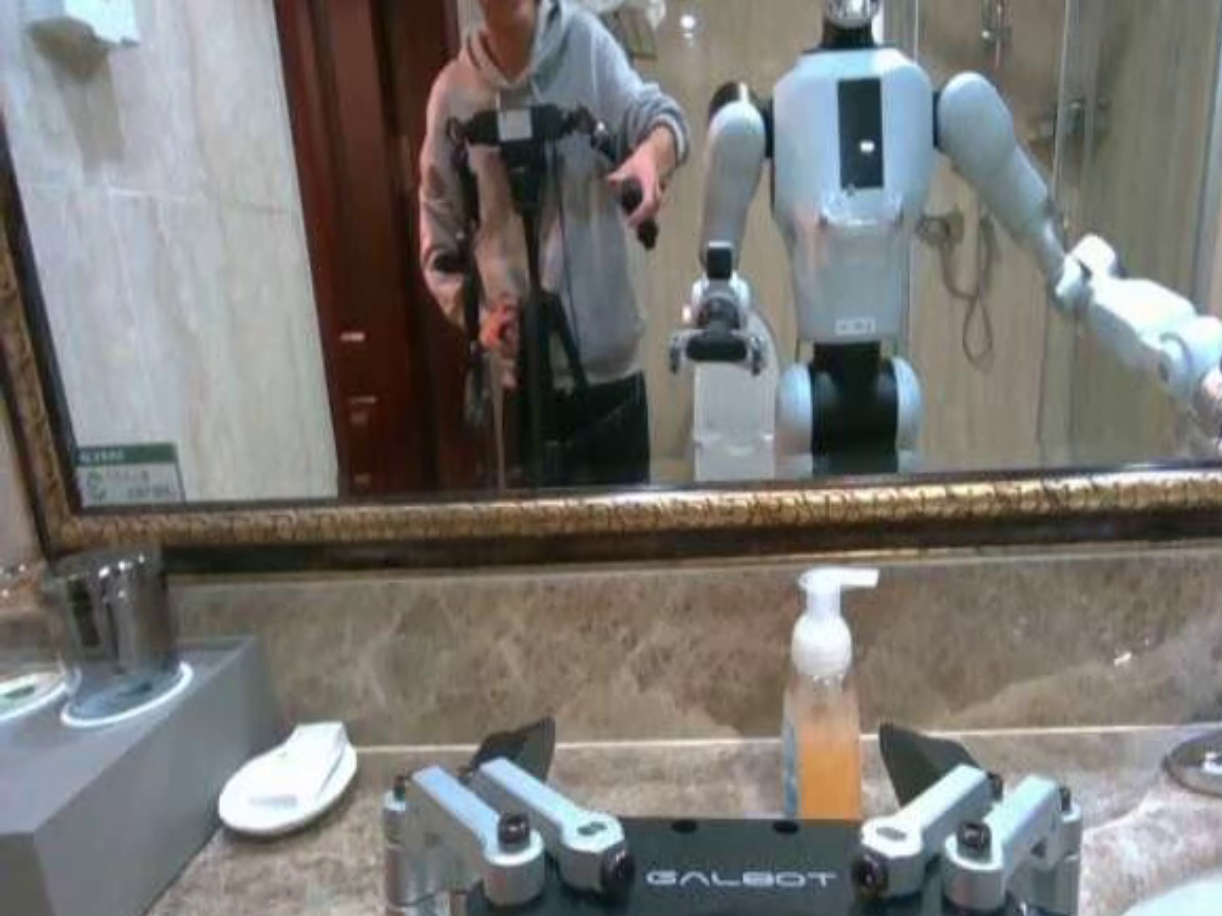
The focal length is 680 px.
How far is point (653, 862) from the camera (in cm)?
12.0
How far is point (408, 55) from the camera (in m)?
1.46
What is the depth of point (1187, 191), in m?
1.77
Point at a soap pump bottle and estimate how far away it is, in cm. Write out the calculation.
Position in the image: (824, 754)
Edges: (787, 690), (856, 695)
Size in pixels = √((856 - 787)² + (695 - 690)²) = 69 px
True size ≈ 4.0 cm
Distance from the camera = focal length · true size / size in pixels = 680 · 4.0 / 69 = 39.4 cm
